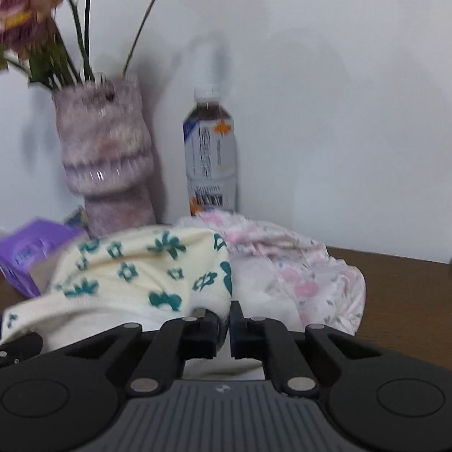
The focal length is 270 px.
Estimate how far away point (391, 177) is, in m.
0.294
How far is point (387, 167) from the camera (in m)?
0.289
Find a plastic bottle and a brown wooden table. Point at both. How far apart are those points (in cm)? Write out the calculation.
Plastic bottle: pixel (209, 152), depth ~ 28.7 cm
Brown wooden table: pixel (441, 307), depth ~ 22.5 cm
Offset in the image plane ~ 31.3 cm
Depth offset = 28.7 - 22.5 = 6.2 cm
Distance = sqrt(offset in the image plane**2 + depth offset**2) = sqrt(31.3**2 + 6.2**2) = 31.9 cm
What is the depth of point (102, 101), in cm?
25.6
